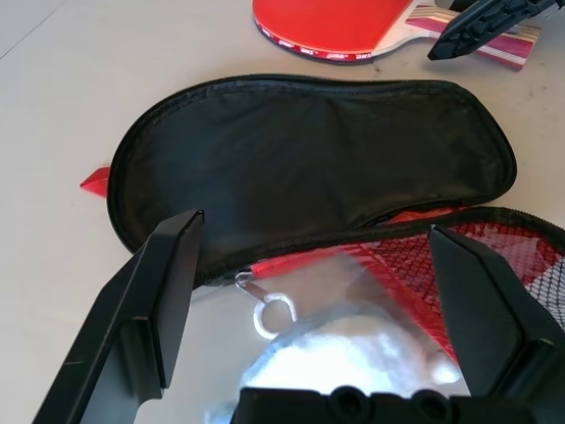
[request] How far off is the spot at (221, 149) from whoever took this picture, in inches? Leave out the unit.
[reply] 11.3
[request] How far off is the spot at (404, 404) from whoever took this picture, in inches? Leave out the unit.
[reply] 2.4
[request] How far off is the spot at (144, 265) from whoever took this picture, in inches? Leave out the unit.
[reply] 3.6
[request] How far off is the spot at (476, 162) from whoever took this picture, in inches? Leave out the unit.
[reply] 10.2
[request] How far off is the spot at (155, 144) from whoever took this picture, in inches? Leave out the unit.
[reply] 11.5
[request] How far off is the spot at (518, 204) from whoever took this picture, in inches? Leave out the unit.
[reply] 10.3
